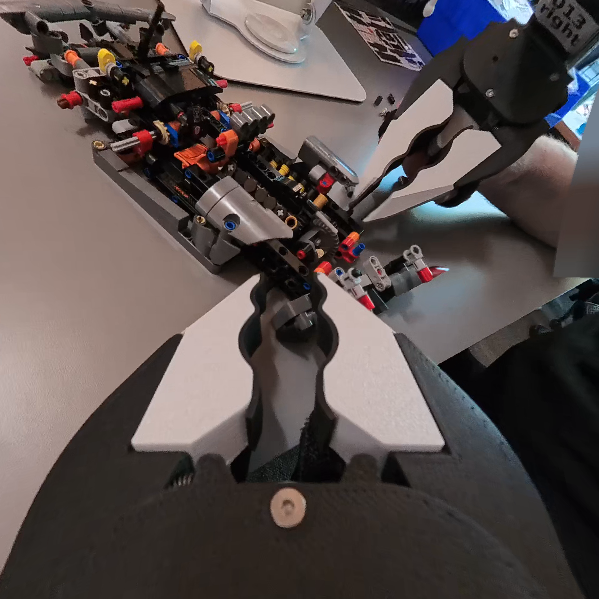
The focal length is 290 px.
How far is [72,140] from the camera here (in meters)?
0.175

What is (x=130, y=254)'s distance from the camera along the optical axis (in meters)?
0.158

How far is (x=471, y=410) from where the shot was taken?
0.232ft

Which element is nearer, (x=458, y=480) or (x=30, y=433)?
(x=458, y=480)

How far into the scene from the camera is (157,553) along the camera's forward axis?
4.2 centimetres

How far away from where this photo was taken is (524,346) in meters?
0.293

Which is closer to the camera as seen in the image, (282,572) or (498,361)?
(282,572)

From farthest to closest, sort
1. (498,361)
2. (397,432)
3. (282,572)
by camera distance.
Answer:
(498,361)
(397,432)
(282,572)

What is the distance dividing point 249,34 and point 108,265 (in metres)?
0.310

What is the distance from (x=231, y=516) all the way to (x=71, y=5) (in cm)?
27.8

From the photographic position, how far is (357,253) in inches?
8.00

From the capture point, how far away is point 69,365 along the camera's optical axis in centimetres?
12.3

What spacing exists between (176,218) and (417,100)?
7.33 inches

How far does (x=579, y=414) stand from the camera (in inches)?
8.72

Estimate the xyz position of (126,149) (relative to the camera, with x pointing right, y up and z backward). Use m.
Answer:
(-0.098, 0.085, -0.163)

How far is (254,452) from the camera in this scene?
0.140m

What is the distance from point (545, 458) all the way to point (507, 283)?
0.172m

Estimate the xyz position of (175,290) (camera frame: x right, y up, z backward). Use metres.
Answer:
(-0.070, 0.005, -0.160)

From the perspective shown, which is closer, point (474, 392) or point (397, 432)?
point (397, 432)

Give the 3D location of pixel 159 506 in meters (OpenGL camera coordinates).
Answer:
(-0.024, -0.035, -0.048)

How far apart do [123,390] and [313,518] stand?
0.055 meters

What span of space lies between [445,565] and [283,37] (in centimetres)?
44.8

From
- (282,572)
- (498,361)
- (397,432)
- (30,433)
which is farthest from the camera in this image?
(498,361)
